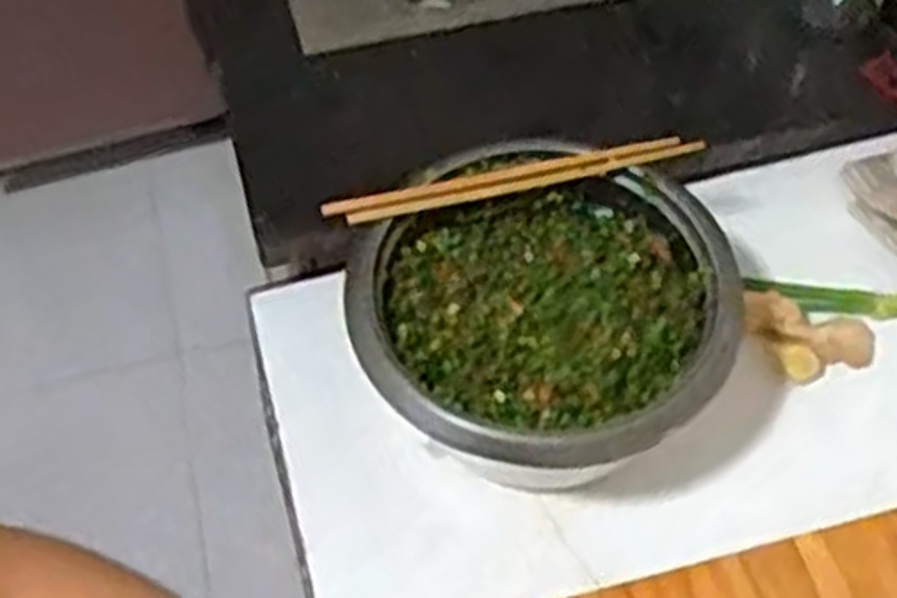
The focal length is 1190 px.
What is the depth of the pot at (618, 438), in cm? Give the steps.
Opposite edges: (341, 308), (742, 308)
Physical span: about 28.0 cm
Span in pixels = 742 - 341 = 401 px
Distance = focal length * physical span / span in pixels = 1190 * 28.0 / 401 = 83.1 cm
